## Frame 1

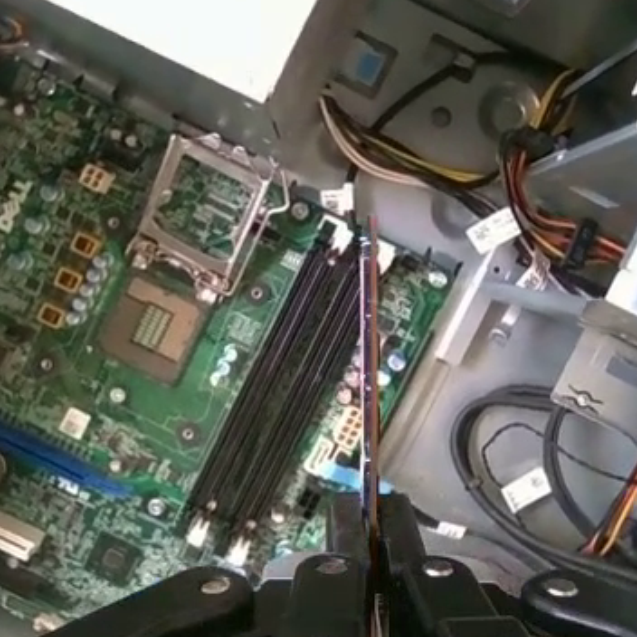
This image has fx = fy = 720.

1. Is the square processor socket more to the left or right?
left
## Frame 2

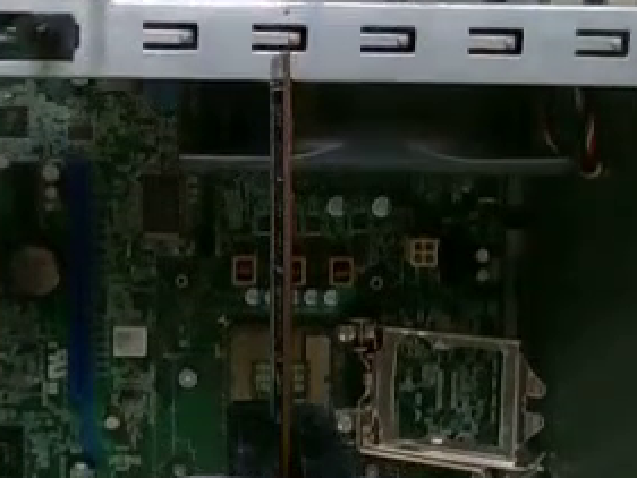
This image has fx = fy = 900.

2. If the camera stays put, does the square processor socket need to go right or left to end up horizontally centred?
left
